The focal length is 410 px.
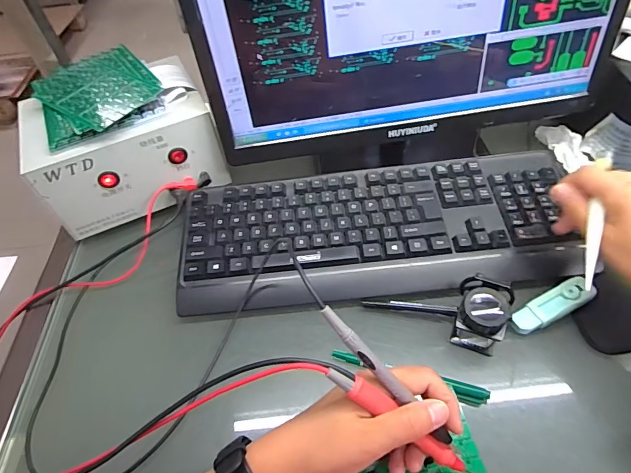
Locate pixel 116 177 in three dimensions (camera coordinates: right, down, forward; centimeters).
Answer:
(-22.5, -6.7, 46.8)

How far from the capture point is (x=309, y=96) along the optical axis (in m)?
0.76

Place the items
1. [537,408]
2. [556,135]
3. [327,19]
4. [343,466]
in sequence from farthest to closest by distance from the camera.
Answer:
[556,135], [327,19], [537,408], [343,466]

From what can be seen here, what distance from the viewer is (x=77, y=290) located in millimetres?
468

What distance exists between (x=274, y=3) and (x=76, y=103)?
0.24m

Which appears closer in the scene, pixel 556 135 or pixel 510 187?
pixel 510 187

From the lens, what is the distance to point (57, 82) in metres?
0.48

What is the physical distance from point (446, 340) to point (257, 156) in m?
0.29

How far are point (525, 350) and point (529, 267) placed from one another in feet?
0.28

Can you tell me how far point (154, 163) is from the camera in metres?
0.48

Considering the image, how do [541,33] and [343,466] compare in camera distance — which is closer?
[343,466]

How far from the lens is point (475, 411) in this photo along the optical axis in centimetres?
36.0

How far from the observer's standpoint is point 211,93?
43.6 centimetres

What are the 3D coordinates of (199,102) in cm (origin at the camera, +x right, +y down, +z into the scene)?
(-13.5, -15.6, 48.1)

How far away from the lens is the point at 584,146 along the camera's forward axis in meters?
0.51

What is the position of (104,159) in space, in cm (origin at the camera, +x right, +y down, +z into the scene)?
(-23.0, -8.4, 45.1)

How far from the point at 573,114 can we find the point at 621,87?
6.1 centimetres

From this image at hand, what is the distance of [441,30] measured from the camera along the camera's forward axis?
1.368ft

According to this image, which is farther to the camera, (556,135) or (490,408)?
(556,135)

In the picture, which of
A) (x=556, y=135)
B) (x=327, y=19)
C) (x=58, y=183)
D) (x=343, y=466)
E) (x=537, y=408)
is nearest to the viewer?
(x=343, y=466)

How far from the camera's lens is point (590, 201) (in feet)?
1.15

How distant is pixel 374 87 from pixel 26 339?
60.7 centimetres

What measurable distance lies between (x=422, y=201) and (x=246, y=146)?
21.1 centimetres
